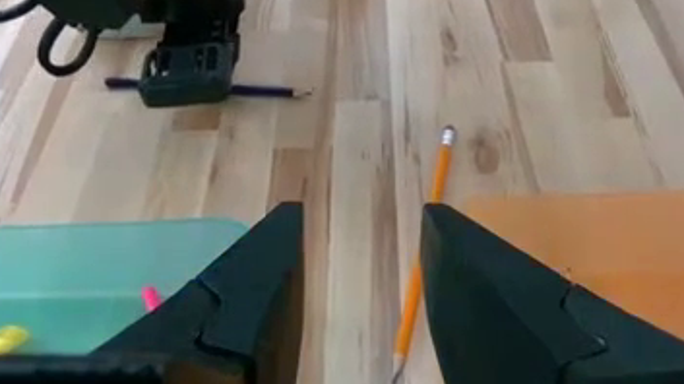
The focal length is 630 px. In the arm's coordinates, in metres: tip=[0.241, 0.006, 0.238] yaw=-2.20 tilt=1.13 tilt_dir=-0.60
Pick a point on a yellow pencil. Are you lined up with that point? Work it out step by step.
Yellow pencil: at (448, 132)
Spot straight below the gripper: below the image
Error right in the image: about 0.068 m
Error up in the image: about 0.257 m
Image right, in the arm's axes = (cos(yaw), sin(yaw)) = (cos(-2.20), sin(-2.20)) = (-0.589, -0.808)
Image up, in the arm's axes = (-sin(yaw), cos(yaw)) = (0.808, -0.589)
Move = error right * image right + error up * image up = 0.068 * (-0.589, -0.808) + 0.257 * (0.808, -0.589) = (0.168, -0.206) m
New position = tip + move = (0.241, 0.006) + (0.168, -0.206) = (0.409, -0.200) m
Length of the move = sqrt(0.168^2 + (-0.206)^2) = 0.266 m
Lined up (within 0.02 m)? 0.266 >= 0.02, so no
